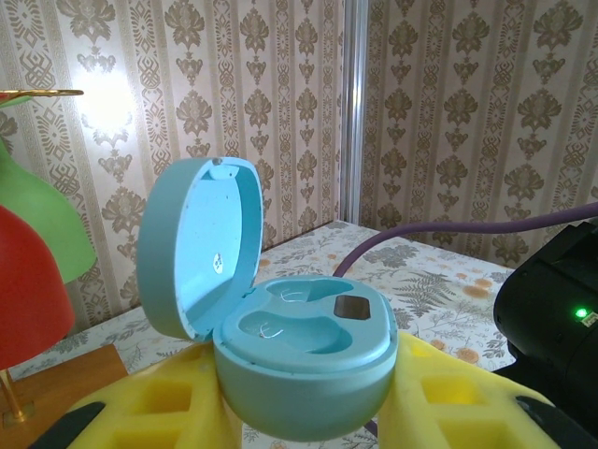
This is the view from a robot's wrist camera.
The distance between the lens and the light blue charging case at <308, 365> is 6.2 cm.
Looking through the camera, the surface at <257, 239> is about 11.5 cm away.
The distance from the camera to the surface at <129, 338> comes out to 51.9 cm.
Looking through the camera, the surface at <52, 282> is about 25.9 cm away.
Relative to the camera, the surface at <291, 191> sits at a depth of 83.3 cm.
